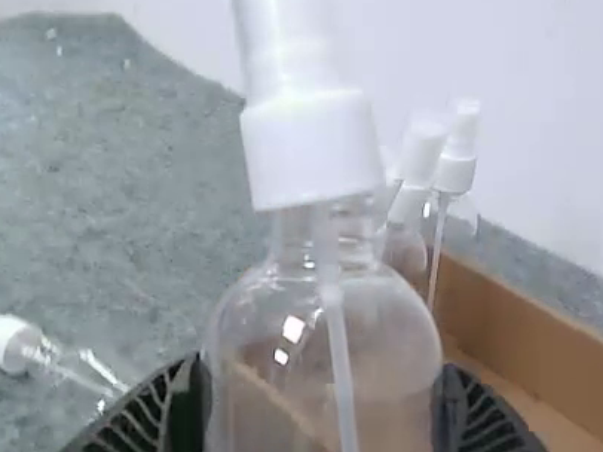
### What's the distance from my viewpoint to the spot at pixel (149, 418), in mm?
Approx. 108 mm.

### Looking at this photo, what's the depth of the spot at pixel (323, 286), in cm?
Approx. 11.8 cm.

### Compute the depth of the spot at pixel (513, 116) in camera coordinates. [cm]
Approx. 46.1 cm.

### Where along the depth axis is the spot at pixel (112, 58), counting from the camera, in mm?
Approx. 633 mm.

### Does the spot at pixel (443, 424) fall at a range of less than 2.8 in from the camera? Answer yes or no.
No.

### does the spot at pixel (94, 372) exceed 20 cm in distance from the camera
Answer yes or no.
Yes.

